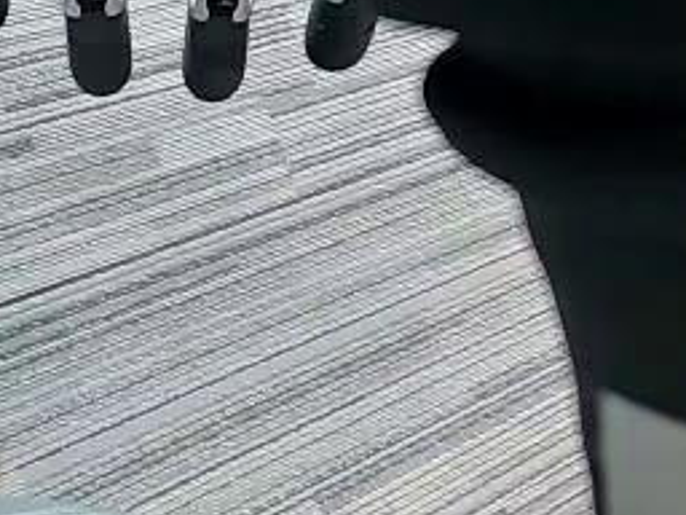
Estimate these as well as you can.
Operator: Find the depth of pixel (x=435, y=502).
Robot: 0.684 m
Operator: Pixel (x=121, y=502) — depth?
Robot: 0.550 m
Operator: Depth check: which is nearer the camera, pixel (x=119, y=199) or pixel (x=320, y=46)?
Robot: pixel (x=320, y=46)
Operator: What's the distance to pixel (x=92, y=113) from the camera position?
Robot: 0.555 m
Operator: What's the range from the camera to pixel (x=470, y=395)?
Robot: 0.711 m
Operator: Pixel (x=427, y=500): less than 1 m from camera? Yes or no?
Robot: yes
